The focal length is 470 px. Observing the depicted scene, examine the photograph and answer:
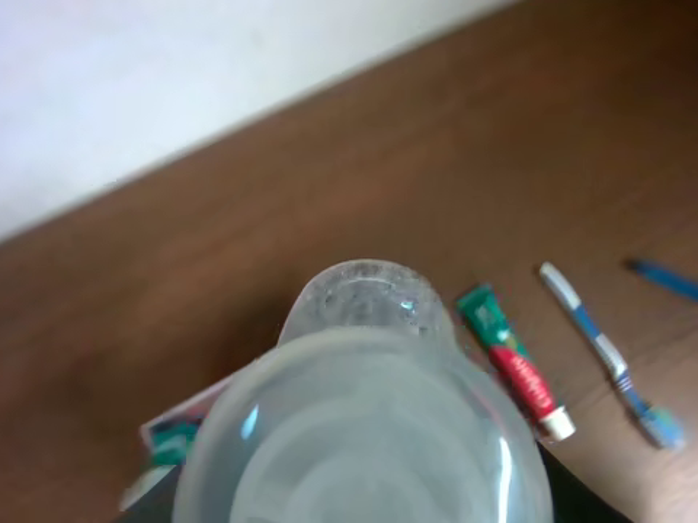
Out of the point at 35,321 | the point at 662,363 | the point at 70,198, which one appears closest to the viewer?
the point at 662,363

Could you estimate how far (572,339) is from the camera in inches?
16.92

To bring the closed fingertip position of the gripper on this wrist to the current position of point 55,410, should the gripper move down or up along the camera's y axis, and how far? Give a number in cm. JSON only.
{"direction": "down", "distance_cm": 9.5}

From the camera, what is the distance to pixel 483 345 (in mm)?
431

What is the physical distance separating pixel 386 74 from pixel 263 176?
187 mm

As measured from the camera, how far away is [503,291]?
448 millimetres

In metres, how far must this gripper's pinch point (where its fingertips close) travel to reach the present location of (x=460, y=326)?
0.36

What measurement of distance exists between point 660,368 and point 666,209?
0.554 feet

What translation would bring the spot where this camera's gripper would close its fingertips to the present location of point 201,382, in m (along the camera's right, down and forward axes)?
(-0.134, 0.074, 0.329)

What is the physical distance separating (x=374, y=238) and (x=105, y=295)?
0.855 feet

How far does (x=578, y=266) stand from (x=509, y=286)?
0.07 meters

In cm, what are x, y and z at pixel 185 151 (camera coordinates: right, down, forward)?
(-17.3, -11.7, 51.0)

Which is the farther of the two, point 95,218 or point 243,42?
point 95,218

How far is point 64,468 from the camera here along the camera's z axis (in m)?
0.40

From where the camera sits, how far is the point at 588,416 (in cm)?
40.6

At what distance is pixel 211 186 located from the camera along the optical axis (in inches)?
19.49

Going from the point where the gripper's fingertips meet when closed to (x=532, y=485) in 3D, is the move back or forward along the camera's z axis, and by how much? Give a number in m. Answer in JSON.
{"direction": "back", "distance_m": 0.034}

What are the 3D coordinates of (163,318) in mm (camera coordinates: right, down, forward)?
(-171, 53, 446)

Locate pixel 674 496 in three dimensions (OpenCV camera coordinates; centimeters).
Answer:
(27.6, 19.9, 38.1)

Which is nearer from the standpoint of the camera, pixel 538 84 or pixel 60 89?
pixel 60 89

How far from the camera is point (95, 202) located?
492mm

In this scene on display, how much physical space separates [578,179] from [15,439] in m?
0.58

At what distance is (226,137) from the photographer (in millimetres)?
516

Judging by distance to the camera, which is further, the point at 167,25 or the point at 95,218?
the point at 95,218

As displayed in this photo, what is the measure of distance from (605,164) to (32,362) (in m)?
0.60

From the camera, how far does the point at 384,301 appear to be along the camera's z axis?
0.10 meters

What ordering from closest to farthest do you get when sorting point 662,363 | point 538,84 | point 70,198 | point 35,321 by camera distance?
point 662,363 → point 35,321 → point 70,198 → point 538,84
